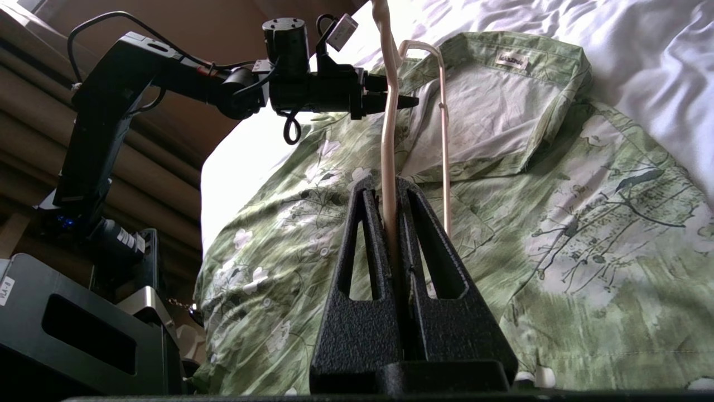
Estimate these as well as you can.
Operator: How far from the camera would you say the spot at pixel (660,317) is? Reply in plain English.
Robot: In this image, the depth of the spot at pixel (660,317) is roughly 9.7 inches.
Operator: Range to the spot at pixel (500,206)? Reply in plain English.
Robot: Seen from the camera, the spot at pixel (500,206) lies at a depth of 14.8 inches.
Operator: Kindly provide the distance between the spot at pixel (35,26) and the spot at pixel (654,39). Reply in plain English.
Robot: The segment joining the spot at pixel (35,26) and the spot at pixel (654,39) has a length of 64.8 inches.
Operator: Which is at a greater distance from the camera, the spot at pixel (294,291) or the spot at pixel (35,26)? Reply in plain English.
Robot: Comparing the spot at pixel (35,26) and the spot at pixel (294,291), the more distant object is the spot at pixel (35,26).
Operator: If I'm looking through this camera, how far away is the spot at pixel (32,39)? Reply in plain English.
Robot: The spot at pixel (32,39) appears at a camera distance of 45.4 inches.
